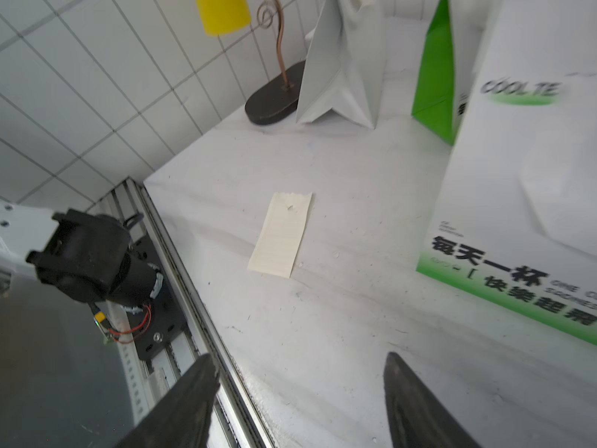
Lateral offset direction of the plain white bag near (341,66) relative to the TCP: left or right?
right

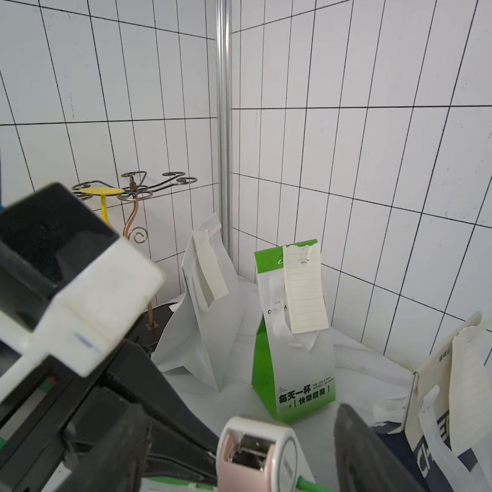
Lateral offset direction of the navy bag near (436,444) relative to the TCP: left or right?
right

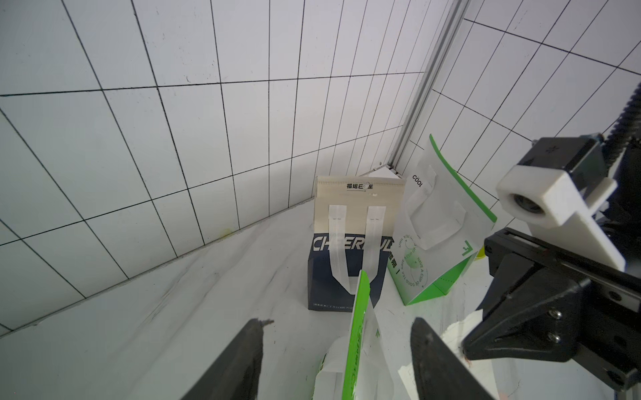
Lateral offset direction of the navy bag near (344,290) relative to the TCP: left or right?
right

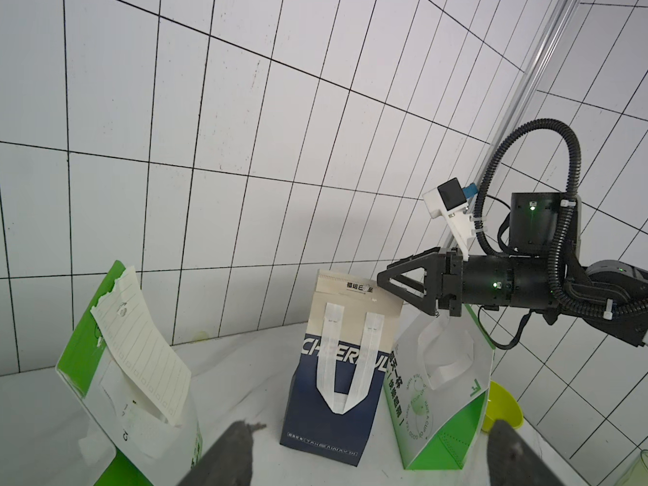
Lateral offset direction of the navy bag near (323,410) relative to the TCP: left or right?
left

